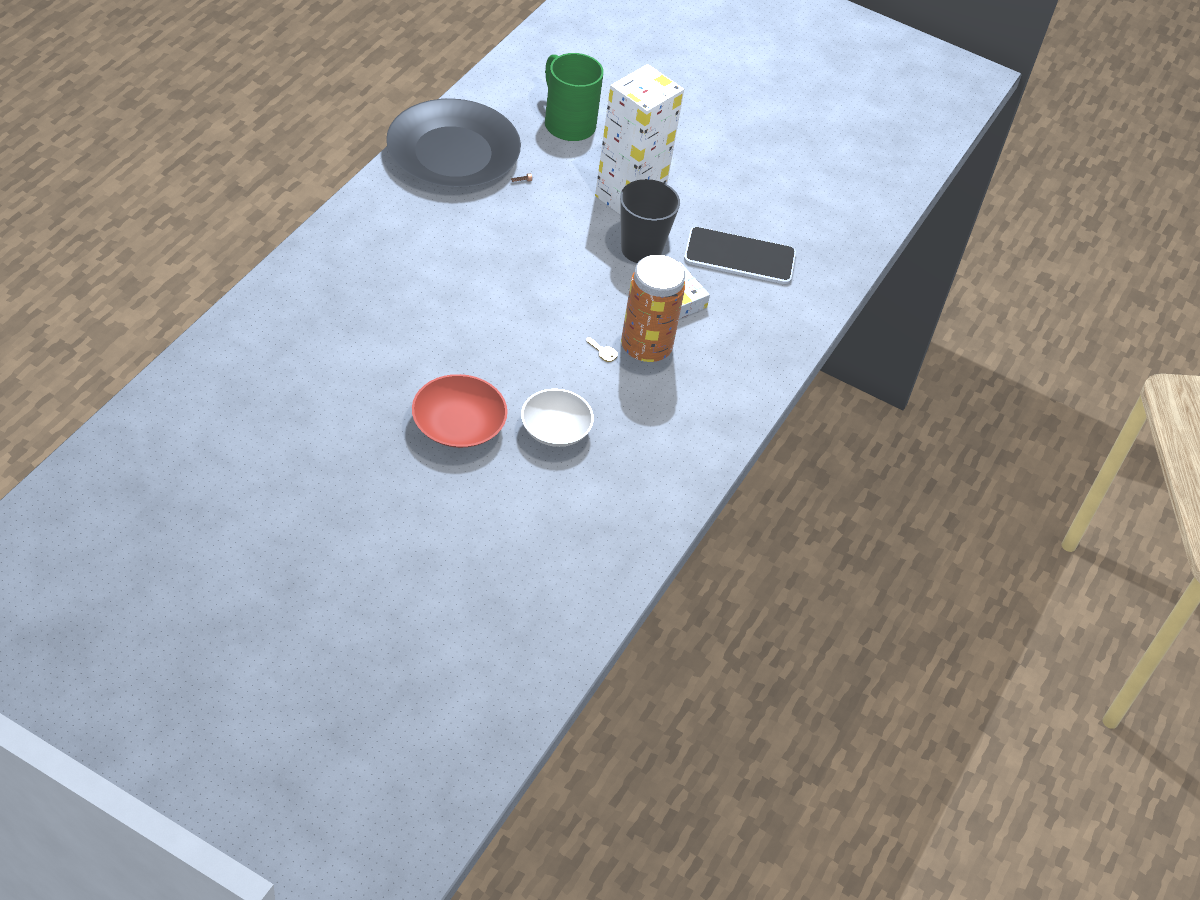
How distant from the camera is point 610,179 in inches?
94.19

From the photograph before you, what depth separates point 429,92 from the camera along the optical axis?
3838 millimetres

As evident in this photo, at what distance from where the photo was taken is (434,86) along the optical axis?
151.72 inches

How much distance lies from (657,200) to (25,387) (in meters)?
1.433

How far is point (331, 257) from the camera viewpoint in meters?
2.303

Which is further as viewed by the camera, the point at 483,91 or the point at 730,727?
the point at 730,727

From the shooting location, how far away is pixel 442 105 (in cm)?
250.3

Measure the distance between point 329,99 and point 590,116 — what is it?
1.456 metres

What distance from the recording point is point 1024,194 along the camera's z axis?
150.89 inches

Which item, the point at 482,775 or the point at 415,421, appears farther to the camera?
the point at 415,421

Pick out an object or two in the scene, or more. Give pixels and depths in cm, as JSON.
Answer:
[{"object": "key", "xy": [604, 351], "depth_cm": 224.1}, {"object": "box", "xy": [638, 132], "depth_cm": 229.5}]

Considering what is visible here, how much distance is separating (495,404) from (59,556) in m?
0.558

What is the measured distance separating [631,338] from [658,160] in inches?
11.90

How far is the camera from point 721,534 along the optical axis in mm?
3120

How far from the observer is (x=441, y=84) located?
3.861 m

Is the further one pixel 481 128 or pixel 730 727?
pixel 730 727

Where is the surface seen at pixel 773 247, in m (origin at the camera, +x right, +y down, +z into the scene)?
(0.246, -0.287, 2.398)

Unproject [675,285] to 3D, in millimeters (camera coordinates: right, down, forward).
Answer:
(96, -208, 2142)
